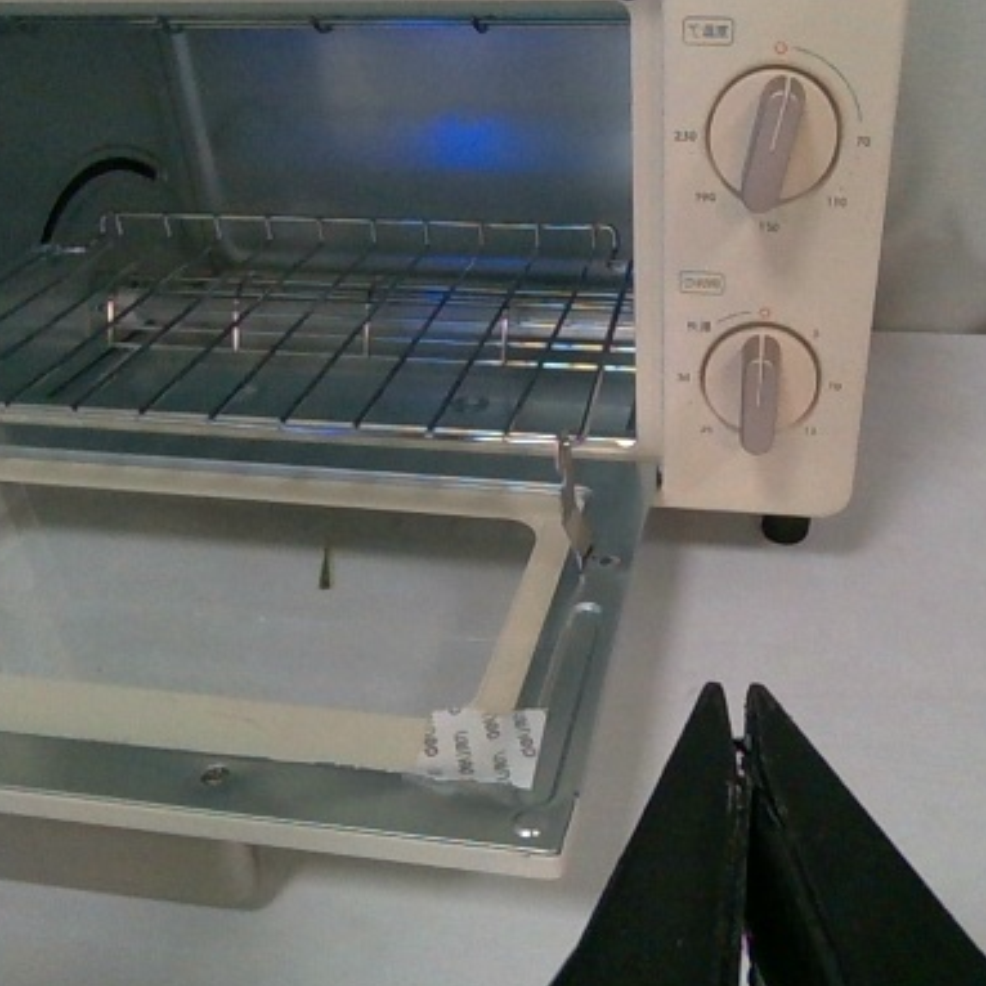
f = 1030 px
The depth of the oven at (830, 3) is 26 centimetres.
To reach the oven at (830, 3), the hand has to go right.
